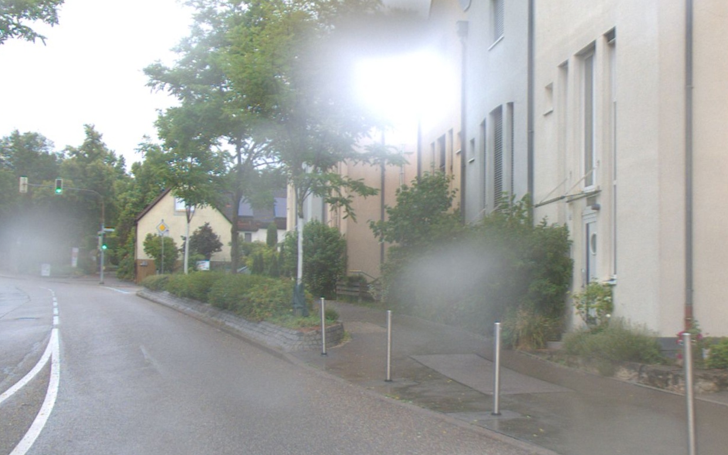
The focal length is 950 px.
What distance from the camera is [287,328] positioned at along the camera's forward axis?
1826cm

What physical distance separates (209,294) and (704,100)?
56.2ft

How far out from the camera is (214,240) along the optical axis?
219 feet

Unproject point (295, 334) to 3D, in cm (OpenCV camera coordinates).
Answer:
(-123, 185, 1729)

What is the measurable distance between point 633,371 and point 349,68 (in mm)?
9896

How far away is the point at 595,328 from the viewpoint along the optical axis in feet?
48.9

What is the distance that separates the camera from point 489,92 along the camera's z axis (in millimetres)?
22669

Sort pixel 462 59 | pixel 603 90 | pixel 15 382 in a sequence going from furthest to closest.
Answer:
1. pixel 462 59
2. pixel 603 90
3. pixel 15 382

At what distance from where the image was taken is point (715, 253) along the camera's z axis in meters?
13.9

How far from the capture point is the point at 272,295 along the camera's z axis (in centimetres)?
2063

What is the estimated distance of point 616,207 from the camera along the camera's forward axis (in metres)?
15.8

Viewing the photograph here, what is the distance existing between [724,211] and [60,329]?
1613 centimetres

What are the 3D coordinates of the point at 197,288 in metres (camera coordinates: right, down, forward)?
(-4.87, 1.71, 28.16)

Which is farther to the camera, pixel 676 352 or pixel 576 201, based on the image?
pixel 576 201

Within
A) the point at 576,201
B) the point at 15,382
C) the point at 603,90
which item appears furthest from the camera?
the point at 576,201

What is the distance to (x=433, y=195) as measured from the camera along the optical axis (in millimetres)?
23732

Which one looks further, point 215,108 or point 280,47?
point 215,108

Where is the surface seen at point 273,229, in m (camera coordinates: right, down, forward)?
(-6.71, 0.15, 71.04)

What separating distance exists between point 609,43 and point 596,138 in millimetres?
1590

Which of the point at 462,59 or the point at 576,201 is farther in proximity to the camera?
the point at 462,59

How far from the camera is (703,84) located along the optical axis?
1403cm

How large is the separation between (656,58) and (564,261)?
165 inches

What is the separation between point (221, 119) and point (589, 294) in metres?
12.6
